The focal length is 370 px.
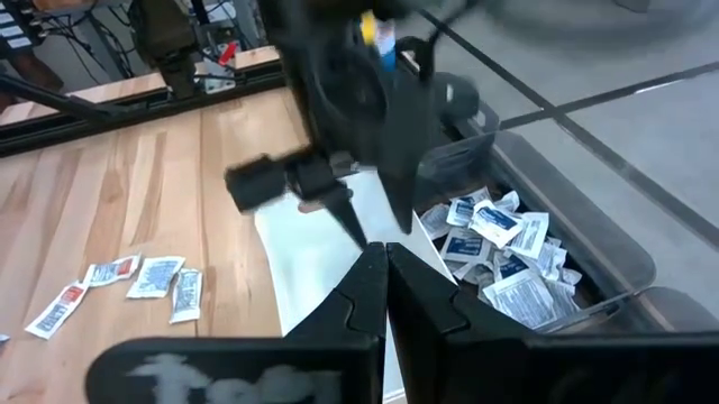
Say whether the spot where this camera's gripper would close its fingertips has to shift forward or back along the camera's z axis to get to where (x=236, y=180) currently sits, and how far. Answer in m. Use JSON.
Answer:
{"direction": "forward", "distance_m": 0.114}

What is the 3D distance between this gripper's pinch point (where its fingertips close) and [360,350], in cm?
7.5

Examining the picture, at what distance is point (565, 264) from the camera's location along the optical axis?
326mm

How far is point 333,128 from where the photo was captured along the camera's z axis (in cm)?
23.1

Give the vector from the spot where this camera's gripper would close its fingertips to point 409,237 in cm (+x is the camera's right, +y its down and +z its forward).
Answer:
(3.6, 1.5, 22.6)

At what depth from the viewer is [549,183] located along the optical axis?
34.4 centimetres

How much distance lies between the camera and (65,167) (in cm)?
55.5

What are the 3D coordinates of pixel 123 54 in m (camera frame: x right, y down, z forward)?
(-1.011, -0.628, 1.562)

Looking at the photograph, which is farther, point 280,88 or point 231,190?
point 280,88

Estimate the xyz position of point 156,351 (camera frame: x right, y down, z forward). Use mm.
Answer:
(-19, 14, 34)

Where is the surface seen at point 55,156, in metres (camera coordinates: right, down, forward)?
(-0.481, -0.069, 0.577)

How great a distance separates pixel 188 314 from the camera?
361 millimetres

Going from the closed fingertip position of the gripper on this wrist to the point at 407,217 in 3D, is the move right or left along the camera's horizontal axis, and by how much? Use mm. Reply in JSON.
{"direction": "right", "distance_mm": 28}

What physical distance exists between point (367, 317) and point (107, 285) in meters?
0.437

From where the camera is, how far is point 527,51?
2400 millimetres

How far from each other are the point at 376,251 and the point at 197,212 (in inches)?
16.44

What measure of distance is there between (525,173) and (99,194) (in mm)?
544

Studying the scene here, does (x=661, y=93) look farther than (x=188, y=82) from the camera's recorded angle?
Yes

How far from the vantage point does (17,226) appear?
18.67 inches

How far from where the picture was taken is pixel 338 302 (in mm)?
69

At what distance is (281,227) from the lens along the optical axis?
0.356m

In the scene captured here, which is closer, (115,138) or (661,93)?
(115,138)

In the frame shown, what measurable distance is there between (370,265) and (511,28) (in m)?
3.057

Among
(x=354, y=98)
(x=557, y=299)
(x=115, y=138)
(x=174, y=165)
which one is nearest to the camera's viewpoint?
(x=354, y=98)

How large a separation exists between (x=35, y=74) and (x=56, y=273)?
164.9cm

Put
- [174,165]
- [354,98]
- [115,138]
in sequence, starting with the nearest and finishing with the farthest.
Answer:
[354,98] < [174,165] < [115,138]

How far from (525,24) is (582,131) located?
51.41 inches
